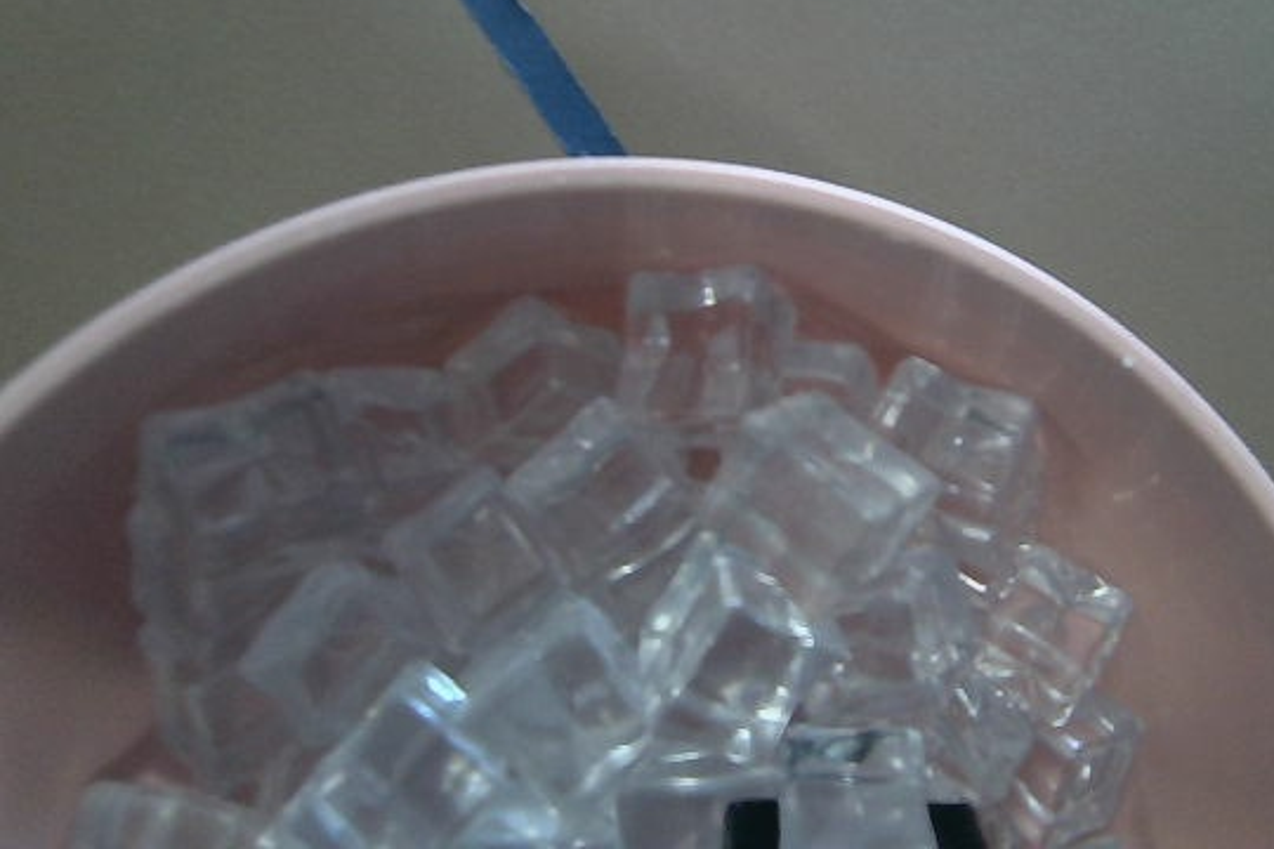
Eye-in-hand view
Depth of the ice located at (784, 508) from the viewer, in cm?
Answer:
Roughly 15.6 cm from the viewpoint.
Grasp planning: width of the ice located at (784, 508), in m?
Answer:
About 0.028 m.
